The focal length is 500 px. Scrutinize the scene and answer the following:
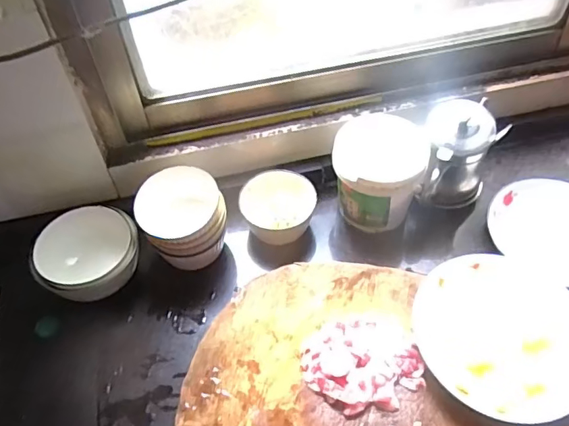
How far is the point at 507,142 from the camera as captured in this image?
85.0 centimetres

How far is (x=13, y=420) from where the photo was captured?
59.4 cm

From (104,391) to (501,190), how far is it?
2.025 feet

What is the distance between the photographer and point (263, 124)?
2.473ft

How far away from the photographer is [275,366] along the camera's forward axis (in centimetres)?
54.9

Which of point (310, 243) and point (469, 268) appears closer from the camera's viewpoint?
point (469, 268)

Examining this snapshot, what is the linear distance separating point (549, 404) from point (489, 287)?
0.445 ft

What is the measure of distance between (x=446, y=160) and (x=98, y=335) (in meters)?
0.52

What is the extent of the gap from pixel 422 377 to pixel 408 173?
0.874 ft

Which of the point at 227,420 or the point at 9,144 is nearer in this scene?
the point at 227,420

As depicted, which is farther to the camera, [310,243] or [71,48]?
[310,243]

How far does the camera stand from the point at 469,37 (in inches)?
29.33

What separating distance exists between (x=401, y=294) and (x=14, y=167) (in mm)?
537

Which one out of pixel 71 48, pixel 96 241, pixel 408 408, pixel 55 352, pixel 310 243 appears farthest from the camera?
pixel 310 243

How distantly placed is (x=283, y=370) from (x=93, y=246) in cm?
33.5

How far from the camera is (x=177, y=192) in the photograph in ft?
2.18

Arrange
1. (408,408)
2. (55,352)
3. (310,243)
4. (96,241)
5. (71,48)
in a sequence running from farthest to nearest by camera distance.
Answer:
(310,243) > (96,241) > (55,352) > (71,48) > (408,408)

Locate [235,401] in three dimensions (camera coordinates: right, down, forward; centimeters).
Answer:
(-5.2, 19.8, 52.7)

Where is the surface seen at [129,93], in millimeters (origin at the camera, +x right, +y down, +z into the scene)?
(-205, -158, 664)

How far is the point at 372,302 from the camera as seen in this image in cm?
59.3

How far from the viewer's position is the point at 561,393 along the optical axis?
49.3 cm

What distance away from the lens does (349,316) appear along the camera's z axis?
22.30 inches

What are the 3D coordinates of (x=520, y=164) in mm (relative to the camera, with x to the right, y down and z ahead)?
(385, -79, 817)
